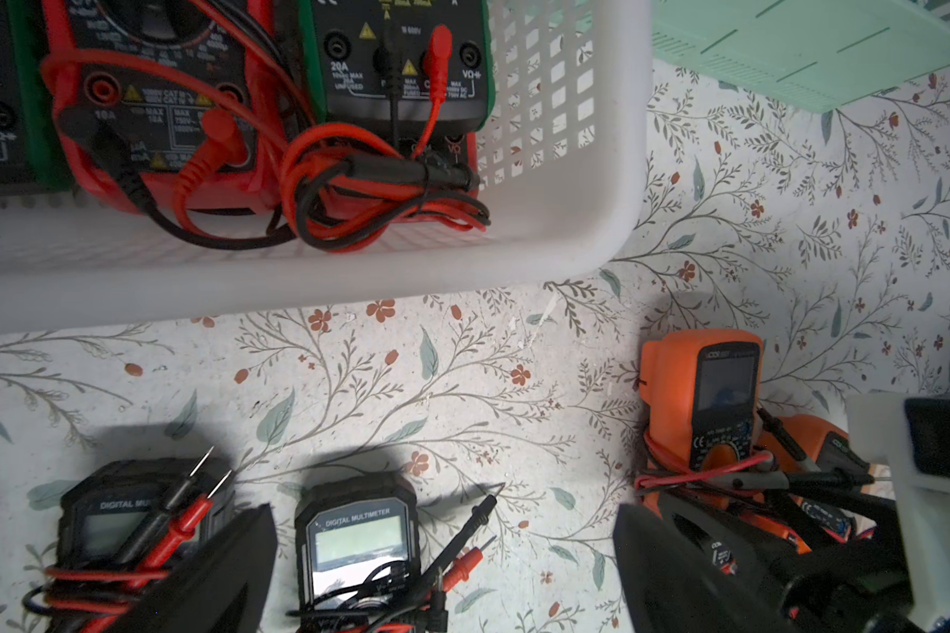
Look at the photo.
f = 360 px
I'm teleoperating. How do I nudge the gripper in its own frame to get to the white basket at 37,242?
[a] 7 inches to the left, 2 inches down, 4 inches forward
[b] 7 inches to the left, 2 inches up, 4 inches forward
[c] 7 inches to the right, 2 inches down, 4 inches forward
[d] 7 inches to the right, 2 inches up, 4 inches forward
[b]
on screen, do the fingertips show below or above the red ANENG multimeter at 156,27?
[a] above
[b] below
[b]
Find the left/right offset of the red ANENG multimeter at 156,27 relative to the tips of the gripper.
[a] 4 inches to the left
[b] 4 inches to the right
[a]
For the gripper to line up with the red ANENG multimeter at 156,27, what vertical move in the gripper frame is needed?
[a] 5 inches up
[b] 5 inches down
[a]
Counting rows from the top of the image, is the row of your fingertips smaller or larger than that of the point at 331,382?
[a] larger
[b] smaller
[a]
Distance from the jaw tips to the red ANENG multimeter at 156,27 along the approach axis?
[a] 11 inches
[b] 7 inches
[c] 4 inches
[c]
